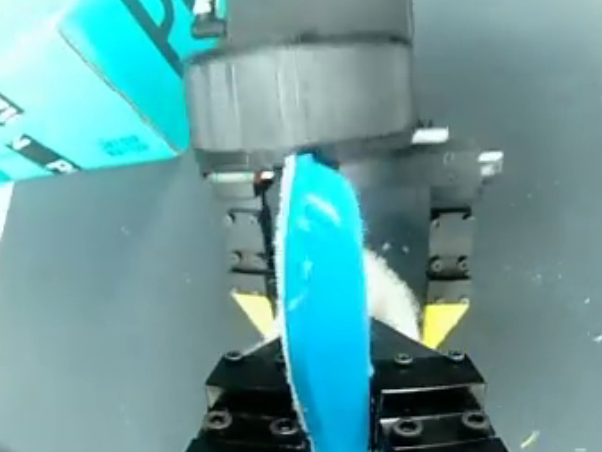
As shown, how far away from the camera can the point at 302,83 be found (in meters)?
0.09

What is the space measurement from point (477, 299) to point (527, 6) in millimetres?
263

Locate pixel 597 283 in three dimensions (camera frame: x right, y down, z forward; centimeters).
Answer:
(18.0, 4.1, 17.8)

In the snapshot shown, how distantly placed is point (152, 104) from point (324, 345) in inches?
9.16

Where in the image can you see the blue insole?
[331,267]

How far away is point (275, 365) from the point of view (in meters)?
0.10

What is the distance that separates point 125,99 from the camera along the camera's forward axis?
0.722ft

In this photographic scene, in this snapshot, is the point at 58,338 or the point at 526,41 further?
the point at 58,338

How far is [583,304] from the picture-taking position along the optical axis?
178mm

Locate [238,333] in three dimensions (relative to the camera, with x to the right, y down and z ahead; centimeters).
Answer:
(-4.0, 6.8, 23.1)

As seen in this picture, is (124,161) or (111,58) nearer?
(111,58)

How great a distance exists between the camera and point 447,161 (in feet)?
0.45

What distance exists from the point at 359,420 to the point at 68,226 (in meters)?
0.32

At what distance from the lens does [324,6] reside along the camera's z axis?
0.10 metres

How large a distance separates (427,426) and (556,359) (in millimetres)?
161

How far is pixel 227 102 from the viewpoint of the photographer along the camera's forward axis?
97 mm

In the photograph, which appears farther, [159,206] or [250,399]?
[159,206]

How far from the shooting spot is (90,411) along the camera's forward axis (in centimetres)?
23.9
